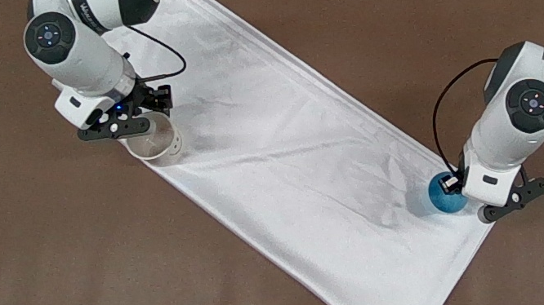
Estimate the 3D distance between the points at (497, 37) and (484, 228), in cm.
40.9
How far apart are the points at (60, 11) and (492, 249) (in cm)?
81.7
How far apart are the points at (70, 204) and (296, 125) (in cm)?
46.8
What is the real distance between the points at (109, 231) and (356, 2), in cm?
68.9
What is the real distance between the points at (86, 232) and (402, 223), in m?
0.607
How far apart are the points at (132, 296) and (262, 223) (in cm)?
26.8
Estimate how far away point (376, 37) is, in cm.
116.3
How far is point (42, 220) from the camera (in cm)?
104.6
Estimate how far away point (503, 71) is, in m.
0.736
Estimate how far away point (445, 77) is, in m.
1.124
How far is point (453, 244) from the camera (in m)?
1.003
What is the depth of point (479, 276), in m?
0.990
